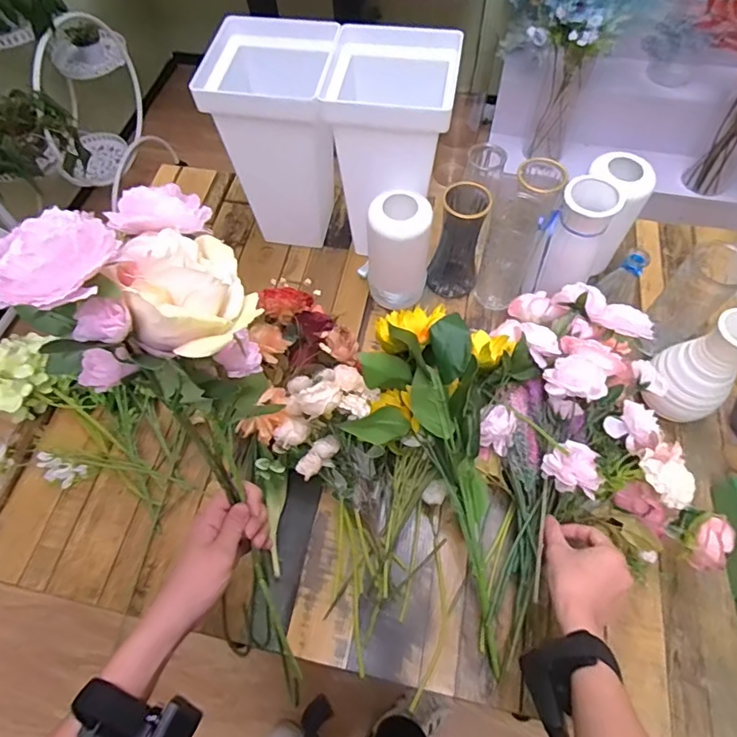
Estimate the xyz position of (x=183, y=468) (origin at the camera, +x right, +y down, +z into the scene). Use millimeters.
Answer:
(-269, 142, 757)

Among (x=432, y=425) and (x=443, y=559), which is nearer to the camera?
(x=432, y=425)

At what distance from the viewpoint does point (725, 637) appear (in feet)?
2.198

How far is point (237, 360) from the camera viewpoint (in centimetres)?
37.5

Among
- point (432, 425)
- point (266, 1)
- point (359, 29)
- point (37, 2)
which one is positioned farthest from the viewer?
point (266, 1)

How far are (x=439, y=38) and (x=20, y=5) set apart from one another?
1.138 metres

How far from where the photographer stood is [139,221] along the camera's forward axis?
326mm

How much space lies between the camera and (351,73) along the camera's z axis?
735mm

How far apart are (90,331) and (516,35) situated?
180.1cm

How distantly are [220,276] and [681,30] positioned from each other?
1.602m

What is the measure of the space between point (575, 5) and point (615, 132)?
60.5 cm

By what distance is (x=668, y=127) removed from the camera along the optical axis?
1731mm

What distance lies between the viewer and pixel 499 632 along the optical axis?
2.187 ft

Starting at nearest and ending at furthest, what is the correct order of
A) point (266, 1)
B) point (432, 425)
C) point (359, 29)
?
point (432, 425) → point (359, 29) → point (266, 1)

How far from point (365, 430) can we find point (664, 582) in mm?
427

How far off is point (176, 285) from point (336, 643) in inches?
21.36

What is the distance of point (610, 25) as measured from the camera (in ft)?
4.399

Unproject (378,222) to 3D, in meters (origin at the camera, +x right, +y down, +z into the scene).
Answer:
(0.013, -0.208, 0.725)

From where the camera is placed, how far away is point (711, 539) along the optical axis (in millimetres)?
601

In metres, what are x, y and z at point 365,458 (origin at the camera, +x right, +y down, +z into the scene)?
(-0.005, 0.113, 0.677)

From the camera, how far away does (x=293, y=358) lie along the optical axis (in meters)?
0.745

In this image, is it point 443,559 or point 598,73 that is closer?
point 443,559
